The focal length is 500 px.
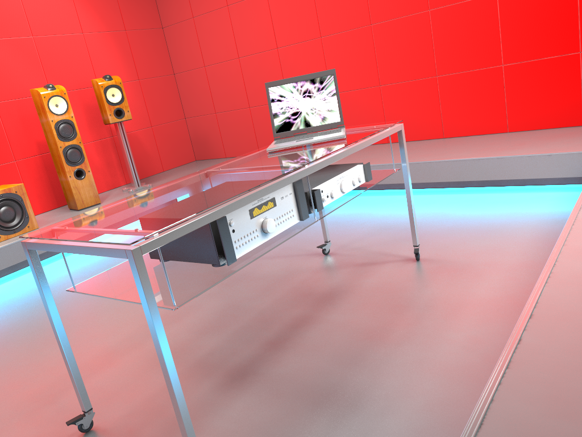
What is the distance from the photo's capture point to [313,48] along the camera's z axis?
4.57m

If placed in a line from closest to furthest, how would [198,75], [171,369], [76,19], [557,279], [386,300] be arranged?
1. [171,369]
2. [557,279]
3. [386,300]
4. [76,19]
5. [198,75]

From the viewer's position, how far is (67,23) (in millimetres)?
4698

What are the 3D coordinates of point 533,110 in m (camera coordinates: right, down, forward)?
(1.77, -0.79, 3.69)

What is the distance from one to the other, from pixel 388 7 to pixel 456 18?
1.85 feet

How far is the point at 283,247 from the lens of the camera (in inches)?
122

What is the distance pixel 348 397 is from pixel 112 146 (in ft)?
13.9

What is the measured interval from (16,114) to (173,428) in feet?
12.2

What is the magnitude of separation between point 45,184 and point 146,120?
132 centimetres

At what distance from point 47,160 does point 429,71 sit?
3414mm

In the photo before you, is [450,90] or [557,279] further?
[450,90]

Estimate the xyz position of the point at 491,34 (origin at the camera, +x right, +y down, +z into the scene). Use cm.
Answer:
(147, -134, 368)

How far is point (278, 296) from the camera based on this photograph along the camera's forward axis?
2.41 meters

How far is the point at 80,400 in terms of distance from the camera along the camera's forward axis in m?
1.64

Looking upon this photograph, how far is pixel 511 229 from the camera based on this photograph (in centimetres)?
264

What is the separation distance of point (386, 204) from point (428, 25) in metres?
1.51

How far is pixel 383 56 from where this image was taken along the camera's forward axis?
4.21 meters

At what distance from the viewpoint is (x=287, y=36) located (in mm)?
4682

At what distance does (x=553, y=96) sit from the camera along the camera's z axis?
3585 millimetres

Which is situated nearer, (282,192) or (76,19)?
(282,192)

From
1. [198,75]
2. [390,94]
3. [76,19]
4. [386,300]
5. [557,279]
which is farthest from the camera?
[198,75]

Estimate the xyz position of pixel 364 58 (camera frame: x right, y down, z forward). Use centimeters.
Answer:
(63, -137, 432)

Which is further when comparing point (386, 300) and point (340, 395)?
point (386, 300)
